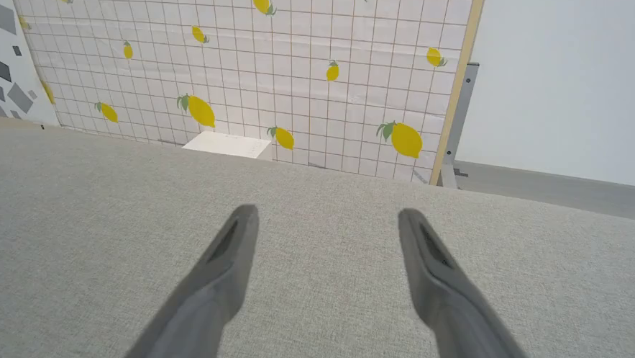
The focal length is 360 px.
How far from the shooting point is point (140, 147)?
1.643 feet

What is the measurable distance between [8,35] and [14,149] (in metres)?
0.891

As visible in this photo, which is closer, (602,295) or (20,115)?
(602,295)

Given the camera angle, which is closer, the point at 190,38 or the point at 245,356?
the point at 245,356

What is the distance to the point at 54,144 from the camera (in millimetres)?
505

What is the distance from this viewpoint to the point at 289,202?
0.392 metres

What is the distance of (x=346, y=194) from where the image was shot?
0.413 meters

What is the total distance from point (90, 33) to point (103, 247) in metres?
0.950

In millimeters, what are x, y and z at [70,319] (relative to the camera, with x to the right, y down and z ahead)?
(-182, 103, 254)

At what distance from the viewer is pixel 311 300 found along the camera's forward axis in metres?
0.275

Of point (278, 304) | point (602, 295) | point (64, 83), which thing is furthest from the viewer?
point (64, 83)

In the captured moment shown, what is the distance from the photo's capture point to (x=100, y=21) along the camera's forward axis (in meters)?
0.973

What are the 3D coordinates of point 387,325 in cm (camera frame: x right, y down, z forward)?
(5.2, 10.7, 26.0)

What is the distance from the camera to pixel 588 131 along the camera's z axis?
0.992m

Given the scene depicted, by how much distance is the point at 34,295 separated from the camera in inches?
10.62

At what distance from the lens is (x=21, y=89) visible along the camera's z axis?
3.853 ft

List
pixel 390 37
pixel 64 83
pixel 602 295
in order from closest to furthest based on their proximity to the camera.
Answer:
pixel 602 295
pixel 390 37
pixel 64 83

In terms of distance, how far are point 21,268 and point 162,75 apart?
831 millimetres

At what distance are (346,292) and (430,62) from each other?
0.683 m

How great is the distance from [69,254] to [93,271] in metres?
0.036

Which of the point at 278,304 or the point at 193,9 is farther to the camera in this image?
the point at 193,9

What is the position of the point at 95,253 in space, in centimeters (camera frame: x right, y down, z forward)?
(-19.6, 6.6, 30.9)

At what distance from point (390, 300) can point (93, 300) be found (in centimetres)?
23.0
